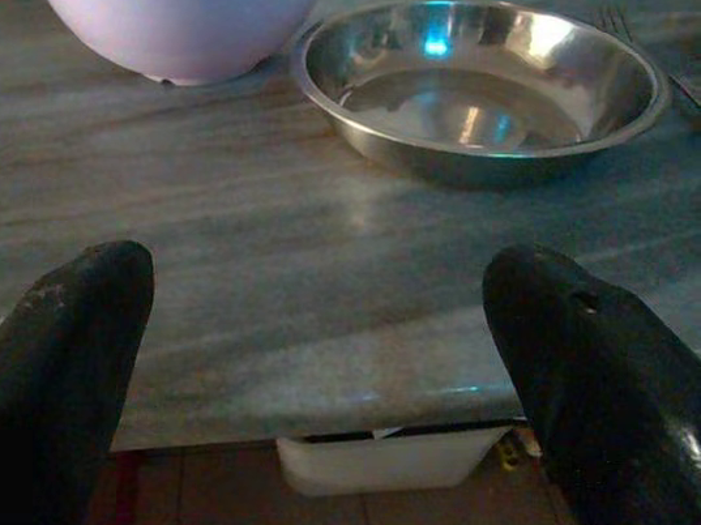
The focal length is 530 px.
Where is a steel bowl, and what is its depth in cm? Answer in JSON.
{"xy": [479, 84], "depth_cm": 23.9}
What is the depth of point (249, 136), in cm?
22.0
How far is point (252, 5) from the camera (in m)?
0.216
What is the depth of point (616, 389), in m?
0.063
